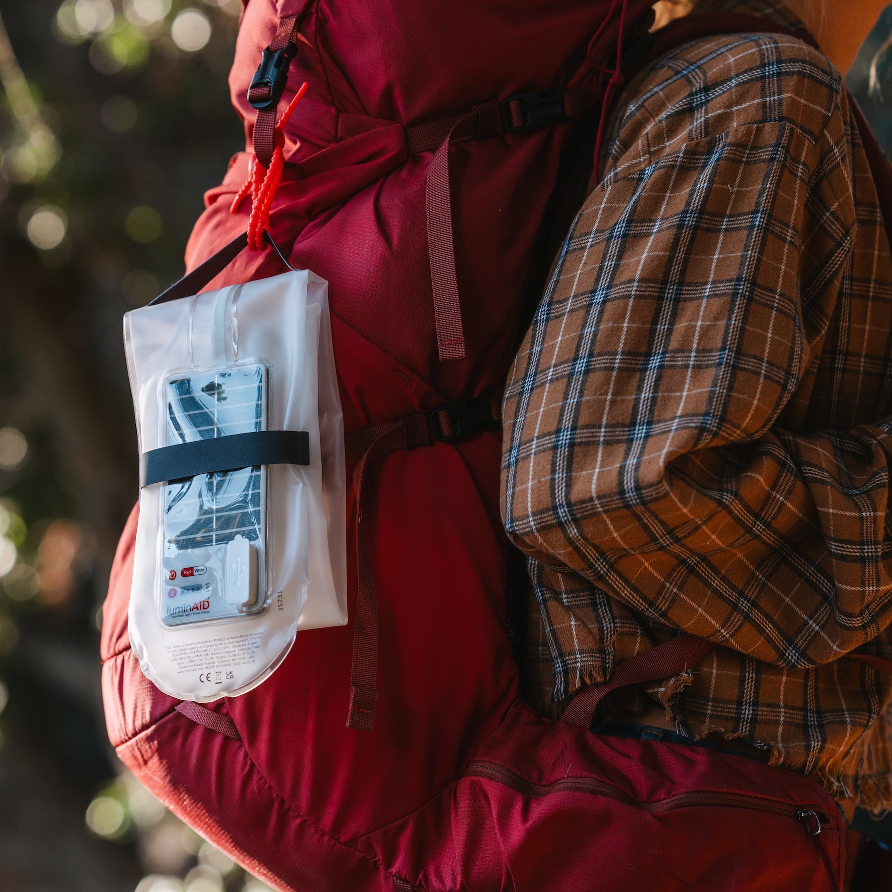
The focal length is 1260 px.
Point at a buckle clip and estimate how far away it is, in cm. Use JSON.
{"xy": [463, 418], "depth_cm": 85.5}
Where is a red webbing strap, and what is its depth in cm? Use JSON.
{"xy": [365, 594], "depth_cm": 81.7}
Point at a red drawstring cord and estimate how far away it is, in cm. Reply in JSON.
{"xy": [265, 180], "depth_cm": 86.0}
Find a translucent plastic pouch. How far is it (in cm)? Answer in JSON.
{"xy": [235, 484], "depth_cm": 78.0}
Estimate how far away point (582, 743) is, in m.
0.808
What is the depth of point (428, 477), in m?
0.846
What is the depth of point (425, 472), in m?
0.847
